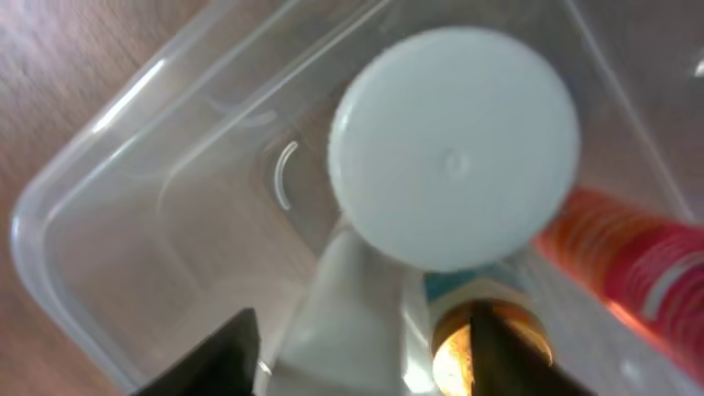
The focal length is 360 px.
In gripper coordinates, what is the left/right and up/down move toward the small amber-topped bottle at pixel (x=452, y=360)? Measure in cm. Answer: To center the small amber-topped bottle at pixel (x=452, y=360) on the tool axis, the gripper moves 3.5 centimeters to the right and 2.8 centimeters down.
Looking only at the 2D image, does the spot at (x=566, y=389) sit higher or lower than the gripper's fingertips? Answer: The spot at (x=566, y=389) is lower in the 2D image.
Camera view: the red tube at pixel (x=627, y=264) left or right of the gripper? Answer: That's right.
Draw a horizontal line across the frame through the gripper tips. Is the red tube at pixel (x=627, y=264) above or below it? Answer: The red tube at pixel (x=627, y=264) appears above the gripper tips in the frame.
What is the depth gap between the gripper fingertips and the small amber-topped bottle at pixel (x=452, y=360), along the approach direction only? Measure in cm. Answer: 1.4 centimeters more.
